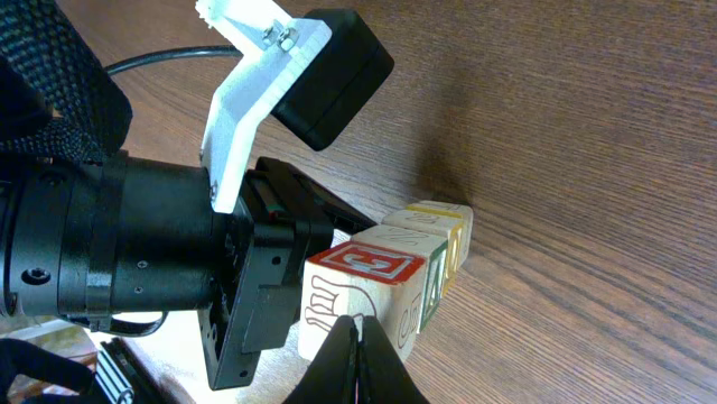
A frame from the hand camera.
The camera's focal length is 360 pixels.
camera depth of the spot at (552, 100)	6.9 inches
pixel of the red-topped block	(364, 266)
